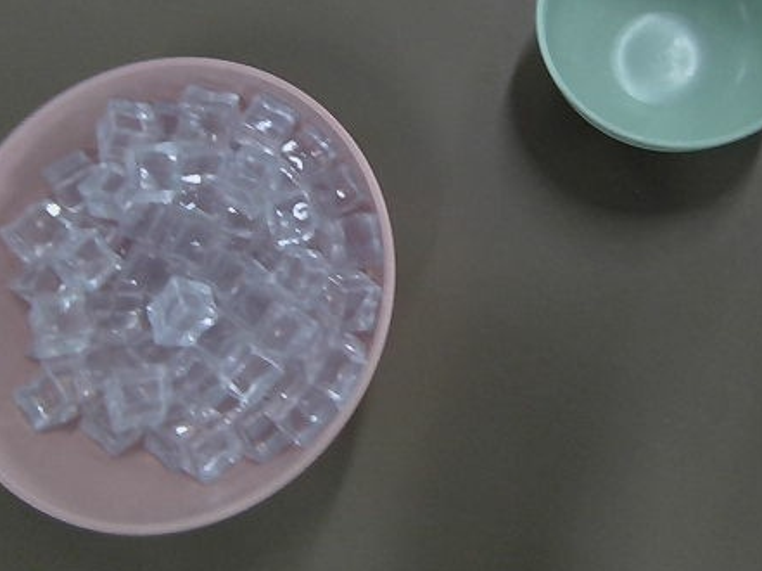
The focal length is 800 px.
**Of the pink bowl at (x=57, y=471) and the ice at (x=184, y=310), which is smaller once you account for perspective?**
ice

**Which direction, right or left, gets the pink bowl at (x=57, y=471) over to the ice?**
right

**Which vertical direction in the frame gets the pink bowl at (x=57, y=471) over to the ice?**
up

